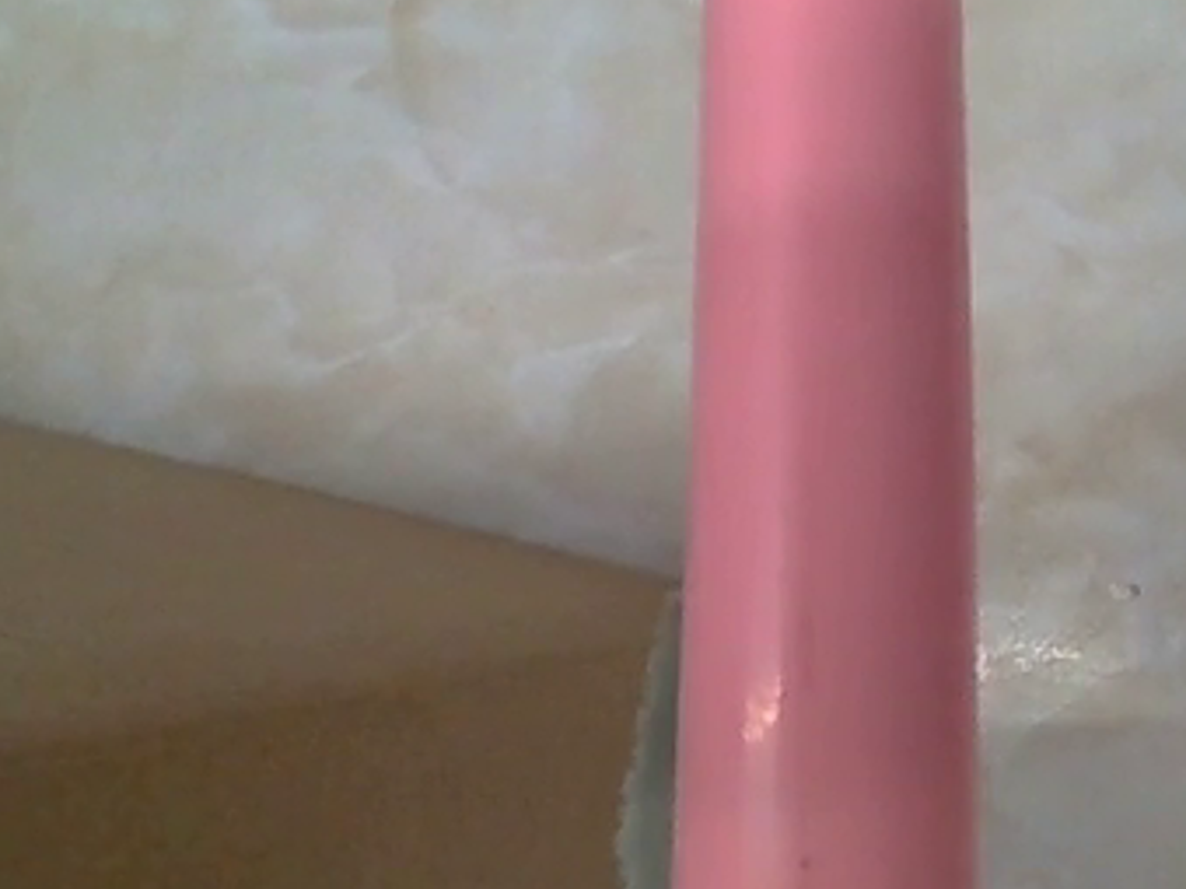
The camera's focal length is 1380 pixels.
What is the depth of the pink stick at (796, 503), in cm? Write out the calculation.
Actual size ≈ 1.2 cm
Edges: (692, 502), (972, 506)
Apparent size = √((972 − 692)² + (506 − 502)²) = 280 px
Distance from the camera = focal length × actual size / apparent size = 1380 × 1.2 / 280 = 5.9 cm
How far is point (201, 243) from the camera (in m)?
0.23
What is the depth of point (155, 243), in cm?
23.1
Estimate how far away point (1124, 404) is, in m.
0.18
